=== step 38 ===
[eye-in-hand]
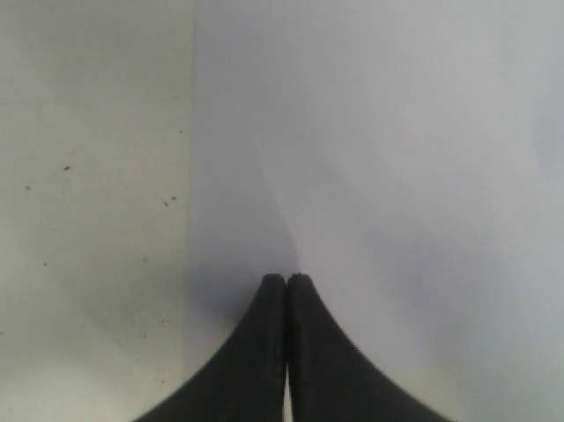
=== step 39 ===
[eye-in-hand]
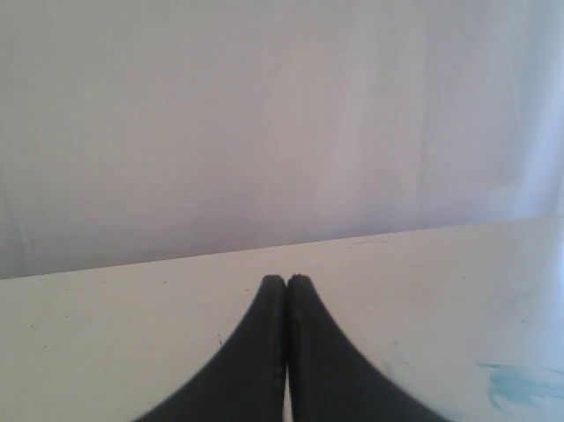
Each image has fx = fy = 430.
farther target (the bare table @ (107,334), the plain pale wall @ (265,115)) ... plain pale wall
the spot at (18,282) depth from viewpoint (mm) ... 674
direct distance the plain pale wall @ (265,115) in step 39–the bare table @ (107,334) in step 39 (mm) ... 428
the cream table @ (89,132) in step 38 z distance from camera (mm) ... 104
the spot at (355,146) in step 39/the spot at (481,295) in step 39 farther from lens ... spot at (355,146) in step 39
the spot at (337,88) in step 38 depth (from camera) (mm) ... 129
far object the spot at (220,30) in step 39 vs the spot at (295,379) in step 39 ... spot at (220,30) in step 39
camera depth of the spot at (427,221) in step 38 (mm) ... 148
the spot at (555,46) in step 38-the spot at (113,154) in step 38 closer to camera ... spot at (113,154) in step 38
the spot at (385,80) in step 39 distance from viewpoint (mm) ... 800
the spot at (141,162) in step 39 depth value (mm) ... 744
